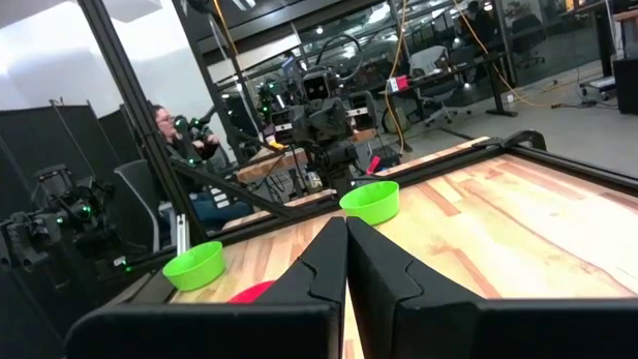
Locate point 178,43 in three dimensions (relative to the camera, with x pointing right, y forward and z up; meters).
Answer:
(-1.400, 3.336, 1.348)

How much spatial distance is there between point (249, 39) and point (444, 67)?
2.061 metres

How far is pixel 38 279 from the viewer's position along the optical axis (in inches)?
85.34

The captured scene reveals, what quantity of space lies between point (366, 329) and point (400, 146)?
11.847 feet

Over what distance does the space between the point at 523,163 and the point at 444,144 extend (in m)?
2.899

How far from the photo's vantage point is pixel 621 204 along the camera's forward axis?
424 mm

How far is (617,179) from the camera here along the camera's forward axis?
0.462 meters

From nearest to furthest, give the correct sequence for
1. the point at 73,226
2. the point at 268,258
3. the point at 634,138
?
the point at 268,258
the point at 73,226
the point at 634,138

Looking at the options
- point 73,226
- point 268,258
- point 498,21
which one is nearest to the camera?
point 268,258

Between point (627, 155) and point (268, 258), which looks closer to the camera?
point (268, 258)

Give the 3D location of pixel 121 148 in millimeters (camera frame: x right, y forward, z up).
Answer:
(-1971, 3338, 309)

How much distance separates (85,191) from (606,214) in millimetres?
943

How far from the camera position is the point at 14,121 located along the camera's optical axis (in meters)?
2.346

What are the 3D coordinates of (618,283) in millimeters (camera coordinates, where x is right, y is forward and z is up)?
(282, 313, -98)

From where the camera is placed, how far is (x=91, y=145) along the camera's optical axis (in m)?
2.943

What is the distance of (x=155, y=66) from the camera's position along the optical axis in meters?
3.354

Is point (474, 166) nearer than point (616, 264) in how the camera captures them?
No

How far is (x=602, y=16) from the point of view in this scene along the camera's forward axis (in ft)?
10.336

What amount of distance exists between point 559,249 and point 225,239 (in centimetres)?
63.7

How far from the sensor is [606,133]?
2.391 metres

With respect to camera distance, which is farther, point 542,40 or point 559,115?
point 542,40

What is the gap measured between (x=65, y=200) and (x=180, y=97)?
2.999 m

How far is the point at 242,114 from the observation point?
3.465m
